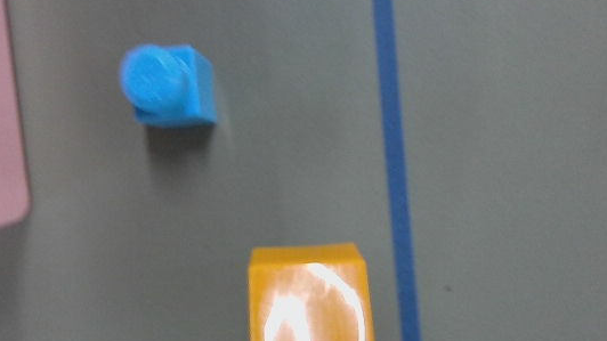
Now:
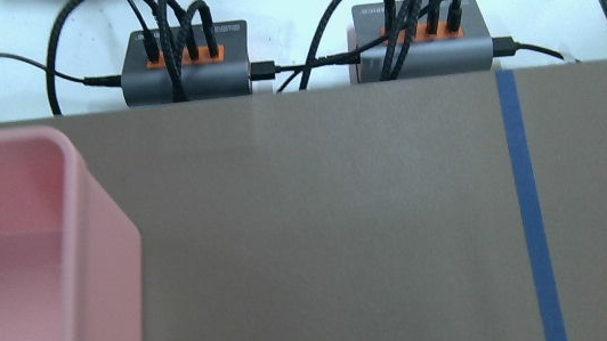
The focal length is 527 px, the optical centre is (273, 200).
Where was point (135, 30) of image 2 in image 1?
out of view
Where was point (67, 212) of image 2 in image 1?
out of view
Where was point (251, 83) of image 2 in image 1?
out of view
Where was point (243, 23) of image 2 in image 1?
out of view
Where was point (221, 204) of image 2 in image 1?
out of view
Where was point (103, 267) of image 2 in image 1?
out of view
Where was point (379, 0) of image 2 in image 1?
out of view
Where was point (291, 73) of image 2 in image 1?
out of view
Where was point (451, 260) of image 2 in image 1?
out of view
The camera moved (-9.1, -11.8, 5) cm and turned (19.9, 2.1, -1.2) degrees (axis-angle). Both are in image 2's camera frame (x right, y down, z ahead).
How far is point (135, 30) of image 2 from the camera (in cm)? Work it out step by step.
Same point in image 1: out of view, so can't triangulate
Depth ≈ 44.0 cm
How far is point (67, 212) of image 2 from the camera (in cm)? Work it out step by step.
Same point in image 1: out of view, so can't triangulate
Depth ≈ 17.5 cm
